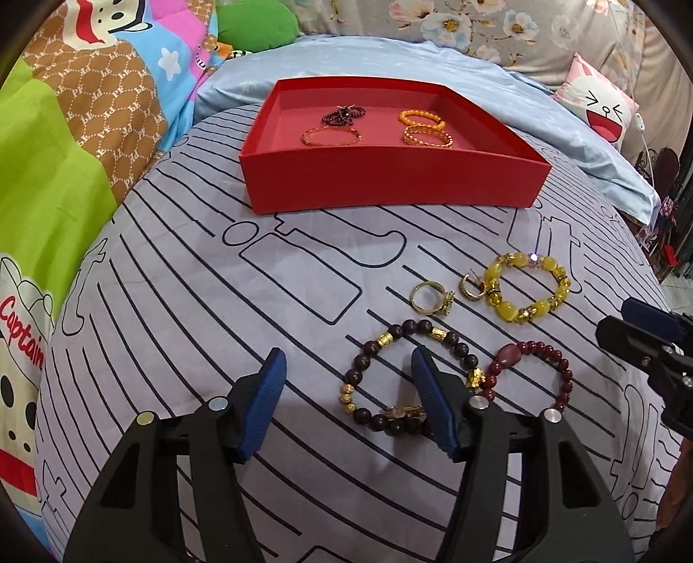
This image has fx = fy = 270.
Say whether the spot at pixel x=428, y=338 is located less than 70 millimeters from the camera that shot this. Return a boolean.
false

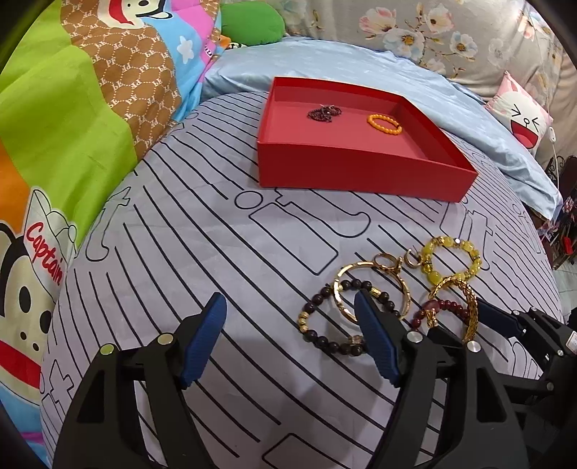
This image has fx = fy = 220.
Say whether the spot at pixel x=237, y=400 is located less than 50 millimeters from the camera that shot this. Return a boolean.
false

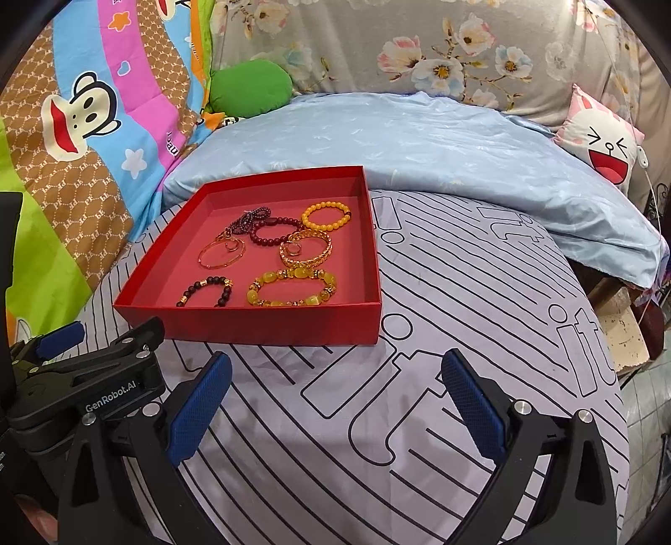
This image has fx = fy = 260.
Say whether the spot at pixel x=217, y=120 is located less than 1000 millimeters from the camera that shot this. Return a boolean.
true

